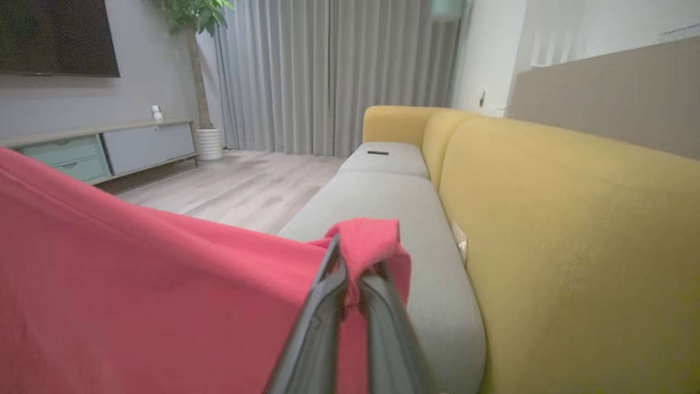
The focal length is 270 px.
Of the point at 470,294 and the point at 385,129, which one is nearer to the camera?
the point at 470,294

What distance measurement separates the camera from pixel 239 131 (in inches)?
148.92

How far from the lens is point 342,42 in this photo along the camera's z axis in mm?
3151

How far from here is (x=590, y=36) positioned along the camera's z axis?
115.7 centimetres

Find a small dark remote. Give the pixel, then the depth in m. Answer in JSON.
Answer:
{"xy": [377, 152], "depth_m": 1.900}

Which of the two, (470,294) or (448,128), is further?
(448,128)

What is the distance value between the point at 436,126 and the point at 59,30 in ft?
8.800

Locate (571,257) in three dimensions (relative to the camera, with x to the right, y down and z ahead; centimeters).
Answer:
(31.1, 5.4, 37.1)

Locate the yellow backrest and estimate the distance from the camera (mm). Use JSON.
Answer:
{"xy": [574, 230], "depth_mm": 370}

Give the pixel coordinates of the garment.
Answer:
(137, 296)

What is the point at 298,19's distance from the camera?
313.3cm

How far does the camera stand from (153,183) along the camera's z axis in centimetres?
234.7

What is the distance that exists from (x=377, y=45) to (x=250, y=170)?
2.046 meters

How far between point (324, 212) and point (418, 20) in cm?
307.4

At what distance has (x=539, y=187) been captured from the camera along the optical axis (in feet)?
1.536

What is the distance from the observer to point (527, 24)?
4.170ft

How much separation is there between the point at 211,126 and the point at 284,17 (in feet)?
5.130

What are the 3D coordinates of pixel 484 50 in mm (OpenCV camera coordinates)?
(978, -1231, 1937)

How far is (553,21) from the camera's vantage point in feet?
4.080
